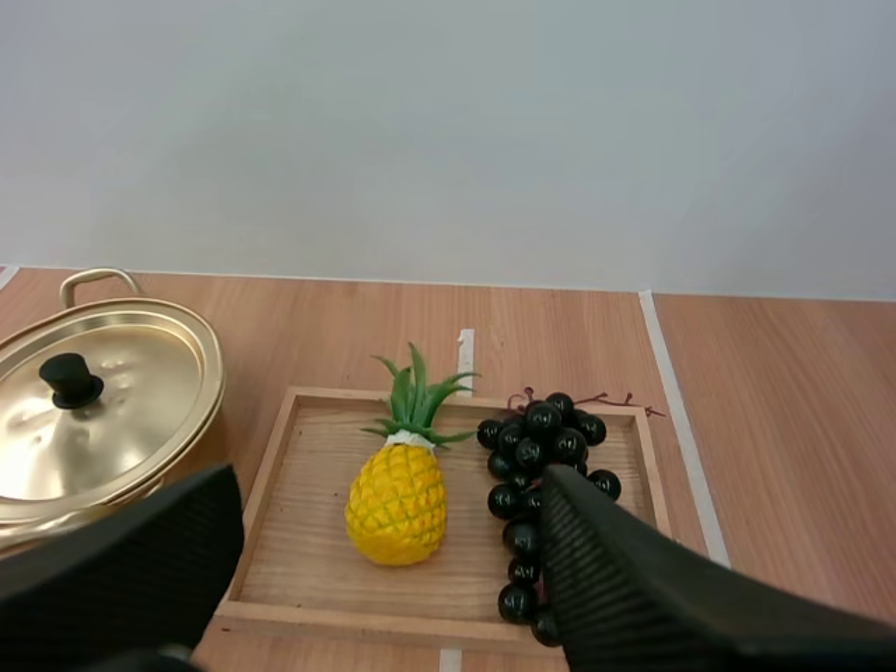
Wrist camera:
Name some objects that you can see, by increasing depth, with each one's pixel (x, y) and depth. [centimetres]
1. yellow toy pineapple: [396, 511], 29.2 cm
2. wooden tray: [298, 570], 32.6 cm
3. gold metal pot: [98, 401], 32.8 cm
4. black grape bunch: [521, 444], 33.4 cm

